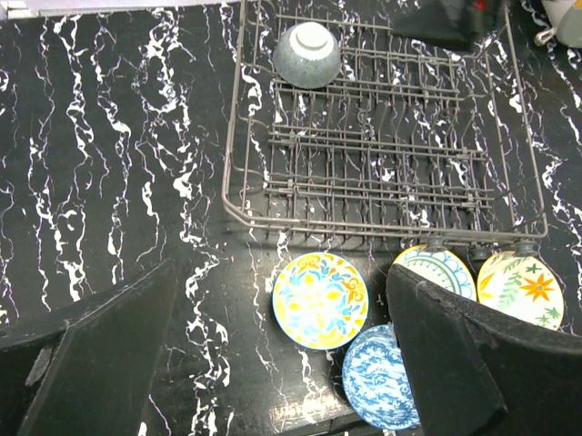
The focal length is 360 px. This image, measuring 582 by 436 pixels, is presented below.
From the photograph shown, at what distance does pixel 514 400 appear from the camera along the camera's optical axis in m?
0.069

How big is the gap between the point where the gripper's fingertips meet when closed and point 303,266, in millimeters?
329

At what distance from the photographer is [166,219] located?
511 millimetres

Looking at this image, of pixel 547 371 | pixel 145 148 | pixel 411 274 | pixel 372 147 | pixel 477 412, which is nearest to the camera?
pixel 547 371

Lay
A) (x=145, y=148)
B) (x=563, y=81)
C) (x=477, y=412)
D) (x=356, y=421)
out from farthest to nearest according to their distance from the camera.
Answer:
(x=563, y=81) > (x=145, y=148) > (x=356, y=421) > (x=477, y=412)

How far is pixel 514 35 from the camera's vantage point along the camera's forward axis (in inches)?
27.13

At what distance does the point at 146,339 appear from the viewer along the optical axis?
0.375 ft

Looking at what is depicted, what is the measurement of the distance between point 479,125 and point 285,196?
37.1 cm

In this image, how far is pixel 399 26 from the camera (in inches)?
15.53

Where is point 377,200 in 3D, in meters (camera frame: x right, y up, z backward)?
(0.145, 0.031, -0.551)

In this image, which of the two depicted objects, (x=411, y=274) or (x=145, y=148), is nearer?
(x=411, y=274)

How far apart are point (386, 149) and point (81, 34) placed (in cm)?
54.2

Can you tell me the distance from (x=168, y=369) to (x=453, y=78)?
665 mm

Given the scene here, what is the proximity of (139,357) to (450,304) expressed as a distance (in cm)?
9.3

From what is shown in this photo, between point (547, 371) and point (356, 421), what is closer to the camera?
point (547, 371)

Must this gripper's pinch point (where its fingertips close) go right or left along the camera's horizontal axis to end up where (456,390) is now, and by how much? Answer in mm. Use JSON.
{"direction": "right", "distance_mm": 46}

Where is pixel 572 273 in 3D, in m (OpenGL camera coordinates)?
(0.451, -0.084, -0.551)

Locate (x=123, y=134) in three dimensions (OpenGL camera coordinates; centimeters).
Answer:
(-24.7, 13.1, -54.2)

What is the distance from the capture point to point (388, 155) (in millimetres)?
579

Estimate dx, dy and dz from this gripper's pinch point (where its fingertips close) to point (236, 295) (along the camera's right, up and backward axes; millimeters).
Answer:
(-63, -84, -340)

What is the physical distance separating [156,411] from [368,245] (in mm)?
359

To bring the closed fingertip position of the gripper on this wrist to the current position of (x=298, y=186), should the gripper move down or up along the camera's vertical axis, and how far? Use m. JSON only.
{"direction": "up", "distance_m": 0.070}

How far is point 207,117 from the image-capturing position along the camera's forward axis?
566 mm

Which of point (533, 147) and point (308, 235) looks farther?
point (533, 147)

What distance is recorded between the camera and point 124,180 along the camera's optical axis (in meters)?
0.521

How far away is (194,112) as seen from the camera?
1.858 feet

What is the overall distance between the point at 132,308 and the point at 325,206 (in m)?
0.453
